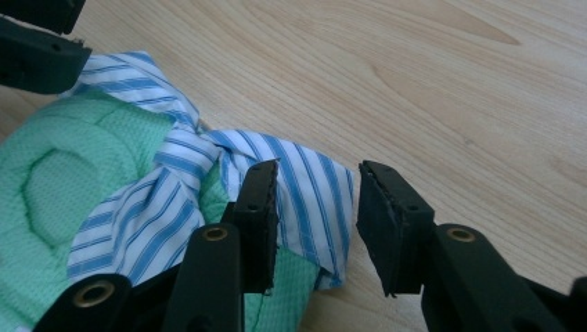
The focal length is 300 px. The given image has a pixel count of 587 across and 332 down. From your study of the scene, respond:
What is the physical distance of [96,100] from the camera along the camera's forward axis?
134 mm

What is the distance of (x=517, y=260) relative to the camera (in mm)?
119

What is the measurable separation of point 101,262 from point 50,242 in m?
0.038

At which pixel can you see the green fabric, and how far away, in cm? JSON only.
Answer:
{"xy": [62, 172], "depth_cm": 13.8}

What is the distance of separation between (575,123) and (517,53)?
0.139 feet

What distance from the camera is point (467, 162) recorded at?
133 mm

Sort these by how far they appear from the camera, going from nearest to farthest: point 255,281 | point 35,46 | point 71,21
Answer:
point 255,281 < point 35,46 < point 71,21

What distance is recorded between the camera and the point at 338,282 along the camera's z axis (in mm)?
114

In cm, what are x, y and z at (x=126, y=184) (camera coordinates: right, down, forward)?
(-6.8, 0.8, 12.3)

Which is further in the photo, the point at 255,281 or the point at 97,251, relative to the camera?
the point at 97,251

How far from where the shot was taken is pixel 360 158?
0.448 feet

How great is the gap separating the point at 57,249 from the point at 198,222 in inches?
2.66

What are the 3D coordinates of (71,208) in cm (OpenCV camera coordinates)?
(-9.9, 1.9, 13.4)

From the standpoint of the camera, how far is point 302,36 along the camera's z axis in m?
0.160

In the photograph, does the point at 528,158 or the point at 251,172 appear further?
the point at 528,158

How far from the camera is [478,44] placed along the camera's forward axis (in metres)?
0.151

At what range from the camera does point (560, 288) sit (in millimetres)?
115

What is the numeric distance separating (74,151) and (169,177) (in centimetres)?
5.1
